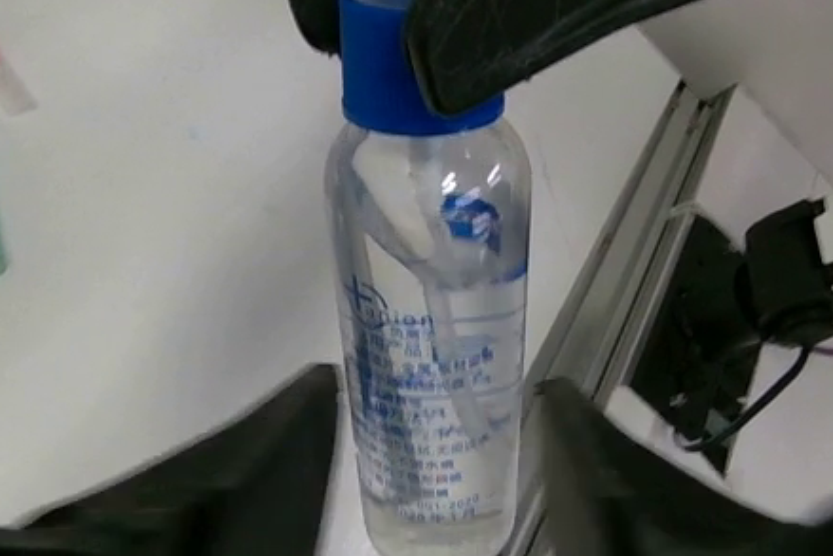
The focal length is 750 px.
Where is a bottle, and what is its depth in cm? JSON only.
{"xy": [429, 190], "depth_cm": 10.2}
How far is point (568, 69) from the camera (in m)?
0.630
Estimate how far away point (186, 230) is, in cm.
40.6
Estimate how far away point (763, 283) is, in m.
0.509
